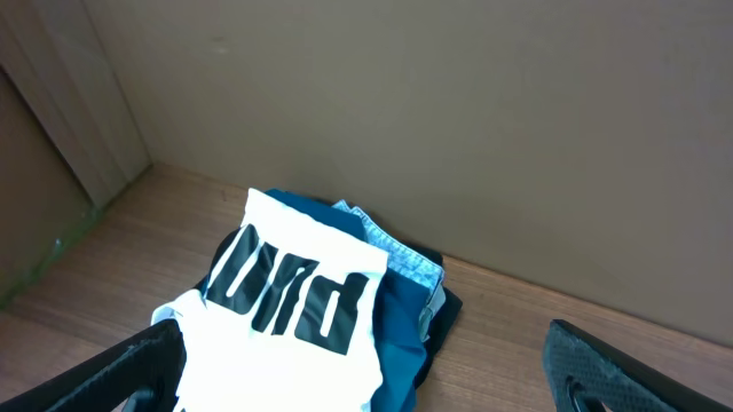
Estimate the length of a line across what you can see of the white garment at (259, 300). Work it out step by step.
Real span ≈ 18.8 cm
Opposite edges: (175, 300), (373, 300)
Apparent span = 373 - 175 = 198 px
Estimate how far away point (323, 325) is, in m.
0.330
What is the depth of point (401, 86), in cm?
37.2
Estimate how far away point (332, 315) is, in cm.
33.5
